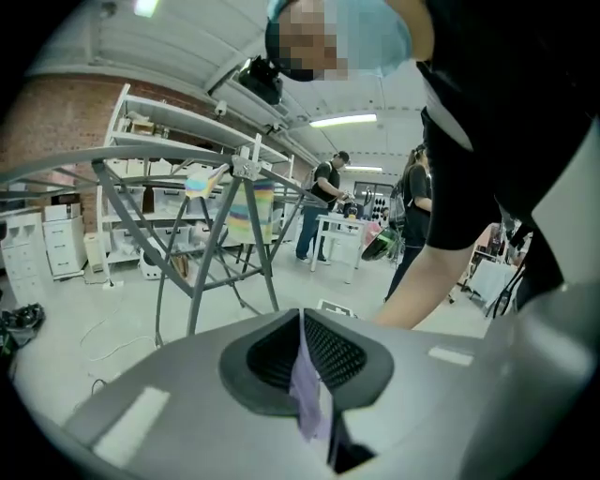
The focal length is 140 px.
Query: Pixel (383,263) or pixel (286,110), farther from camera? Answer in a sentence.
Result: Given pixel (383,263) and pixel (286,110), the farther one from the lens is pixel (383,263).
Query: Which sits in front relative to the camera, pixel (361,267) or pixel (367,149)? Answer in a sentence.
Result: Between pixel (361,267) and pixel (367,149), the one more in the foreground is pixel (361,267).
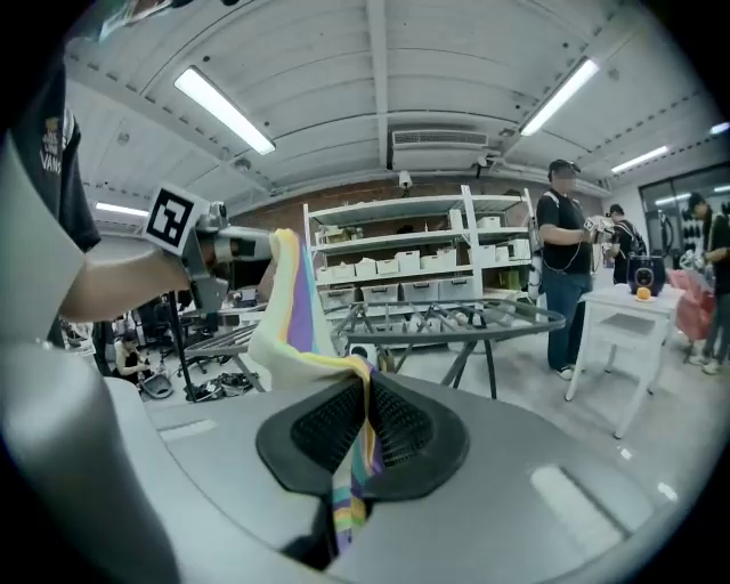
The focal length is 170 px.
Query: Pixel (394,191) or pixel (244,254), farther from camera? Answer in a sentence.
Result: Given pixel (394,191) and pixel (244,254), the farther one from the lens is pixel (394,191).
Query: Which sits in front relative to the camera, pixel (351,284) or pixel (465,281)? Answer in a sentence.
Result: Between pixel (351,284) and pixel (465,281), the one more in the foreground is pixel (465,281).
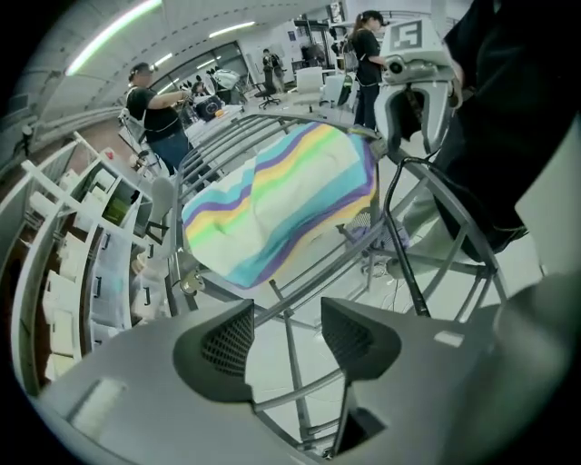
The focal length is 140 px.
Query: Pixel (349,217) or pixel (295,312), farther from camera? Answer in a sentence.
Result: Given pixel (349,217) and pixel (295,312), the farther one from the lens is pixel (295,312).
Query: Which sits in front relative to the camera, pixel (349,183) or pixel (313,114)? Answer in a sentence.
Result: Between pixel (349,183) and pixel (313,114), the one more in the foreground is pixel (349,183).
